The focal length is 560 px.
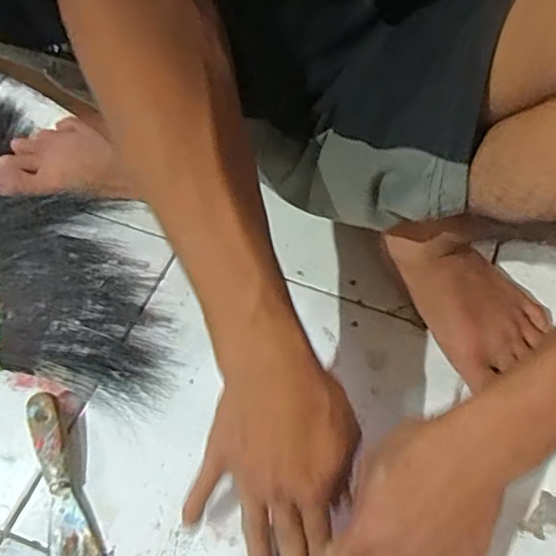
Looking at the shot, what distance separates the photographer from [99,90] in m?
0.337

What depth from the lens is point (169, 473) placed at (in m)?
0.446

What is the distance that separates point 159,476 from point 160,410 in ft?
0.189

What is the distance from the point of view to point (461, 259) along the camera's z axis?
489 mm

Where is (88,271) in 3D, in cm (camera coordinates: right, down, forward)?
(-17.1, -0.4, 53.0)

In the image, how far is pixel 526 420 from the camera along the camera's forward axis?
12.23 inches

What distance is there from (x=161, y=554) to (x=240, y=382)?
6.38 inches

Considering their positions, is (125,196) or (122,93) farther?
(125,196)

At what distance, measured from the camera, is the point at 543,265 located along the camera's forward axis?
0.560 metres

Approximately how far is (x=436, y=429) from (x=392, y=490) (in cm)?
4.9

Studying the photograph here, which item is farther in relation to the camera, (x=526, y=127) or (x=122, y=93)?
(x=122, y=93)

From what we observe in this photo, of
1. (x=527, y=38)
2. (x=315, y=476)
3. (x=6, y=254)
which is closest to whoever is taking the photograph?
(x=527, y=38)

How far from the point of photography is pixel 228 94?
34.6 centimetres

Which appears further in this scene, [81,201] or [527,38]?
[81,201]

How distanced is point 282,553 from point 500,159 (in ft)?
0.979

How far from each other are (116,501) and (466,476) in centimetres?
27.0

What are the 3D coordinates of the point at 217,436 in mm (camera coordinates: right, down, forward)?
(-42, 110, 384)

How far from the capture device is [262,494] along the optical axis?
0.377 metres

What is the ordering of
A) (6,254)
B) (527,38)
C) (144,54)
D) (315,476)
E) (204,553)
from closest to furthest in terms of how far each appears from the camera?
(527,38) < (144,54) < (315,476) < (204,553) < (6,254)

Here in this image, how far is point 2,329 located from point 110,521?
7.66 inches

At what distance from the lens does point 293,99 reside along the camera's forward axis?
0.435m

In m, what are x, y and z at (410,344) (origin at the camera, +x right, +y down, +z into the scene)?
(0.123, 0.062, 0.512)

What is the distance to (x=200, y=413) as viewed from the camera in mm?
475
